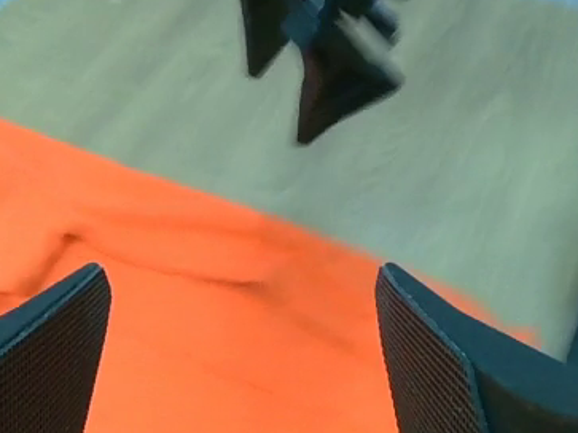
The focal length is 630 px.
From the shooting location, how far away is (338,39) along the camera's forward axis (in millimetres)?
320

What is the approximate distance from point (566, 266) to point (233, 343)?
0.258 metres

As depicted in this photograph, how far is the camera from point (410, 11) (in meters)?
0.652

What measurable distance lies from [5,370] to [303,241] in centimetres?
42.5

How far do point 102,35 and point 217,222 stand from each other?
291mm

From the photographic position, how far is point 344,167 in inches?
21.59

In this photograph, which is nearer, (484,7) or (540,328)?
(540,328)

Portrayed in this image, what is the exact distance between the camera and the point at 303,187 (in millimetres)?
540

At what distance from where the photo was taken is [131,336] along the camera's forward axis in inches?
18.78

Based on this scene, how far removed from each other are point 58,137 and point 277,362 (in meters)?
0.317

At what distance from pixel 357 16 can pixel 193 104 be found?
302 millimetres

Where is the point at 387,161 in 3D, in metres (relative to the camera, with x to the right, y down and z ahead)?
(0.086, -0.048, 0.548)

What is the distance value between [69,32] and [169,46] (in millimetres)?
125

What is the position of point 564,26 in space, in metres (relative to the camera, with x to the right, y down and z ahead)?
(0.274, -0.189, 0.622)

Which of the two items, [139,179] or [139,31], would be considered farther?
[139,31]

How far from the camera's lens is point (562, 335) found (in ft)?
1.479

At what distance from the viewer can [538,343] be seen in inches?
17.69

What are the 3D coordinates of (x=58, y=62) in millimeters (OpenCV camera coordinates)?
(-249, -166, 658)

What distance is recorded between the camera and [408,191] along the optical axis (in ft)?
1.735

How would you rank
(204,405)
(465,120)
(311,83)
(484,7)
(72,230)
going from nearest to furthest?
(311,83) < (204,405) < (72,230) < (465,120) < (484,7)

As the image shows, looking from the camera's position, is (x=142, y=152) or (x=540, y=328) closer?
(x=540, y=328)

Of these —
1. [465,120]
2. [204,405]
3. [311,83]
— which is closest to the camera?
[311,83]

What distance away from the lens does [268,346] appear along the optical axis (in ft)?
1.523
